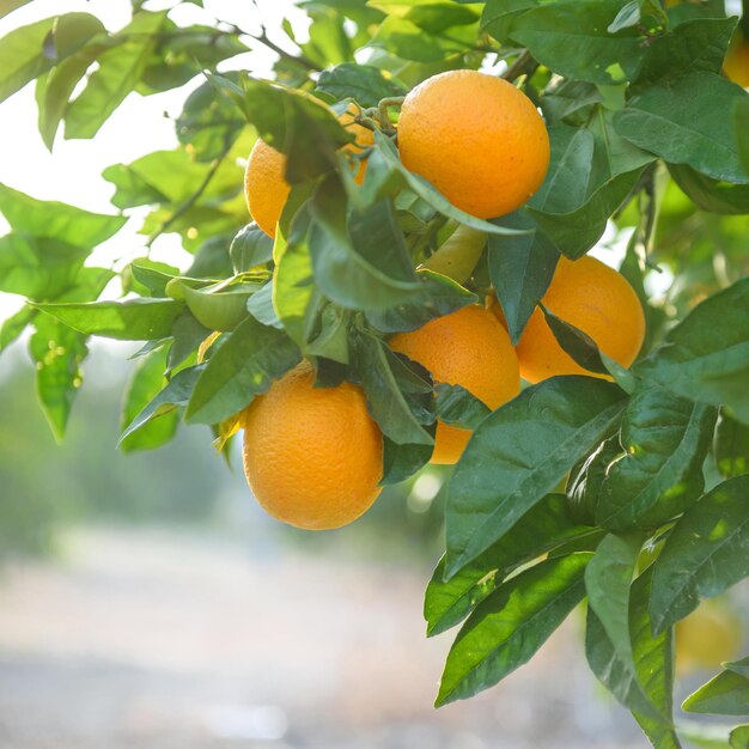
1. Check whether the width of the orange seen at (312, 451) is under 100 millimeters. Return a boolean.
True
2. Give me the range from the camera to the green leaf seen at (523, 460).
About 702 millimeters.
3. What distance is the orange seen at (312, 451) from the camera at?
About 745 millimeters.
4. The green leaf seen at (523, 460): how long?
About 115 millimeters.
